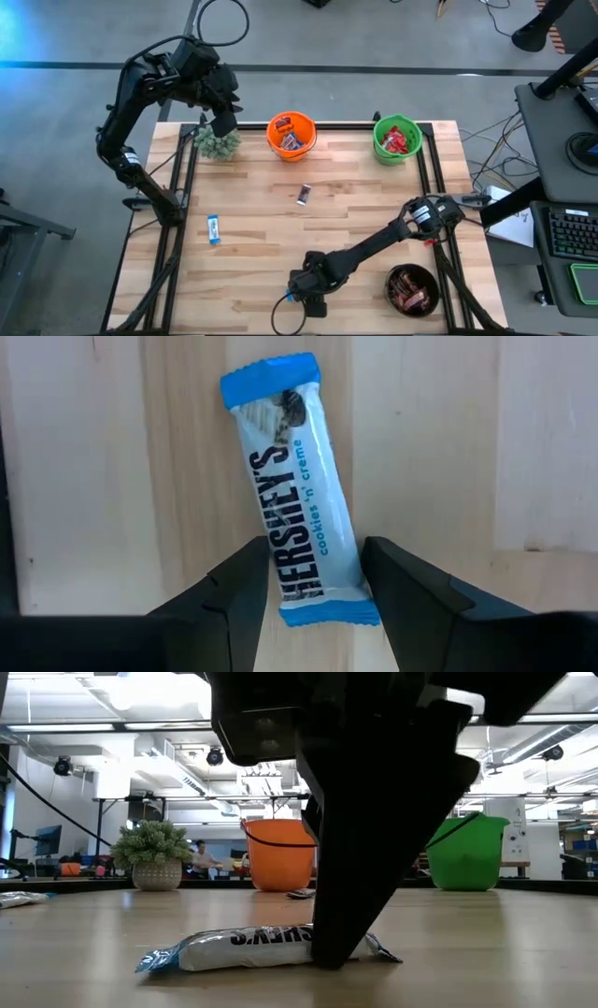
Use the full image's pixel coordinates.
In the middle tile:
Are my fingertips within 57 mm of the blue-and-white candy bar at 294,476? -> yes
